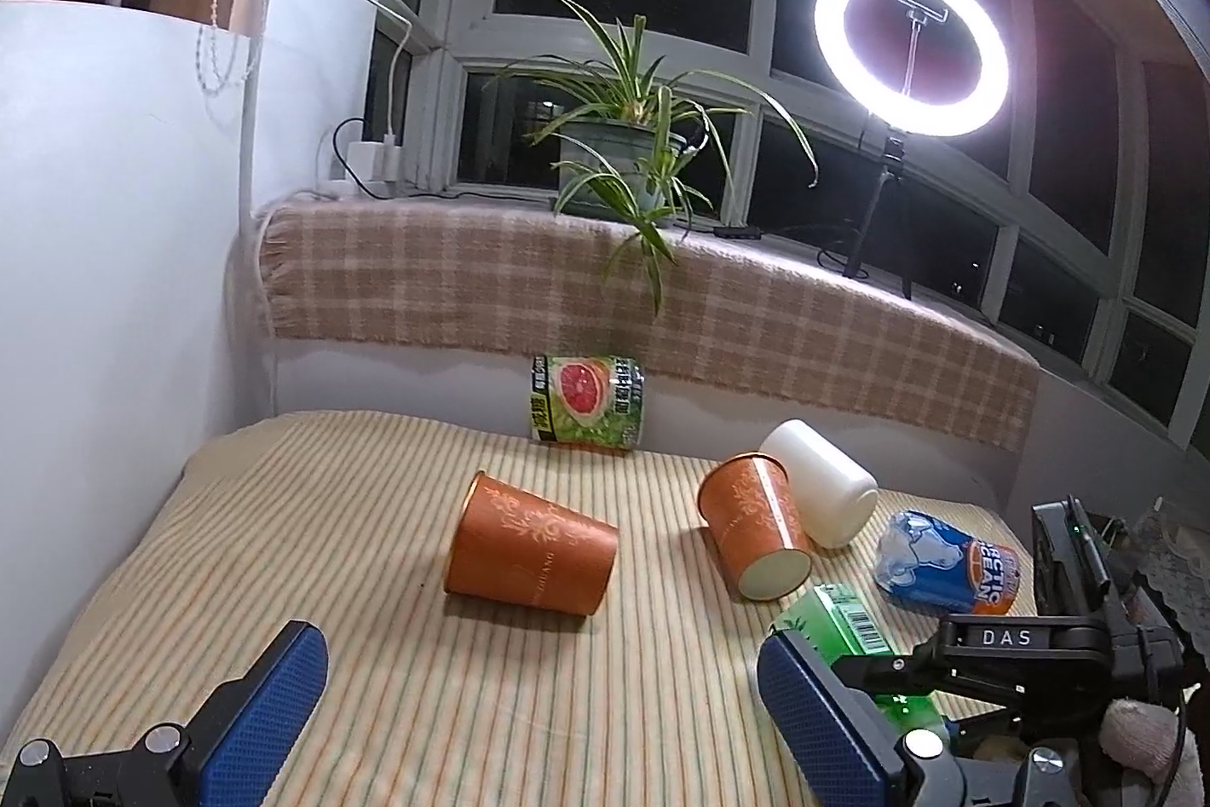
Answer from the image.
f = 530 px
Assess: is the copper cup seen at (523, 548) narrow enough for a finger spread of 3 inches? yes
Considering only the vertical axis of the image, is the copper cup down or up from the potted plant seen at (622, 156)? down
From the camera's point of view, does the copper cup need to move closer or farther to get to the potted plant? farther
